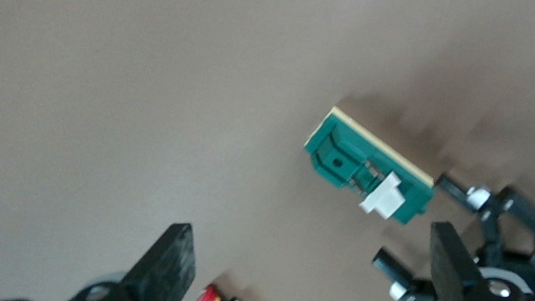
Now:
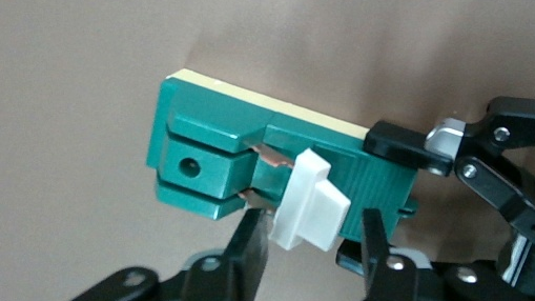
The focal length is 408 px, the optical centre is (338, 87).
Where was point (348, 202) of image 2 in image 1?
[404, 201]
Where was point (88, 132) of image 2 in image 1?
[269, 117]
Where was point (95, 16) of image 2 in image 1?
[299, 65]
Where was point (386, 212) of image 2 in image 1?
[412, 209]
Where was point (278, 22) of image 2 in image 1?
[391, 102]
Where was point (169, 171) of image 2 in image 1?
[327, 160]
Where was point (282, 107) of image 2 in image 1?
[379, 144]
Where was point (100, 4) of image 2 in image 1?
[304, 61]
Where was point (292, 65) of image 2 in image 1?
[389, 124]
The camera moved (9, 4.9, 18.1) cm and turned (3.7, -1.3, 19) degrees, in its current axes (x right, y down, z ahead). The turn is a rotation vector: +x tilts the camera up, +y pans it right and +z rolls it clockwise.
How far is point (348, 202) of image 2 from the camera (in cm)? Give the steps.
Match in image 1: (404, 201)
Lens distortion: small
With the camera's turn undone = (404, 201) rotated by (-3.7, 1.3, -19) degrees = (453, 200)
Parallax in x = 453 − 348 = 105 px
Pixels from centre = 453 − 338 = 115 px
Depth = (focal length × move right − pixels from centre × move ahead) ÷ parallax = (408 × 9 − 115 × 18.1) ÷ 105 = (3672 − 2081.5) ÷ 105 = 1590.5 ÷ 105 = 15.1 cm
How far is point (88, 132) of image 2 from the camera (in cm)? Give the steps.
Match in image 1: (269, 117)
Lens distortion: small
With the camera's turn undone = (269, 117) rotated by (-3.7, 1.3, -19) degrees = (296, 163)
Parallax in x = 296 − 88 = 208 px
Pixels from centre = 296 − 338 = -42 px
Depth = (focal length × move right − pixels from centre × move ahead) ÷ parallax = (408 × 9 − (-42) × 18.1) ÷ 208 = (3672 − (-760.2)) ÷ 208 = 4432.2 ÷ 208 = 21.3 cm
